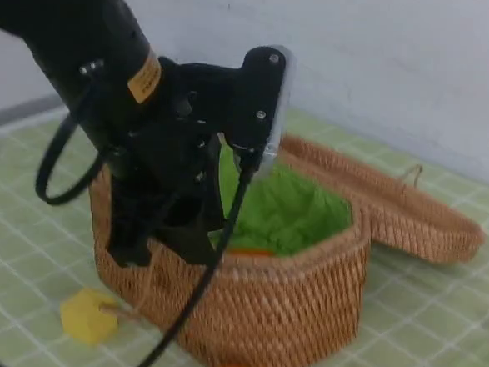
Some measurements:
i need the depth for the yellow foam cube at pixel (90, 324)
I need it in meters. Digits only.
0.654
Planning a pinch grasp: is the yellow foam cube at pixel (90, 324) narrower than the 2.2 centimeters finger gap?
no
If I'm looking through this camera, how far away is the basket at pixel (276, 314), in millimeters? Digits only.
580
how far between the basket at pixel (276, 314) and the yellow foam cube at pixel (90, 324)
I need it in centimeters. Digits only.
17.5
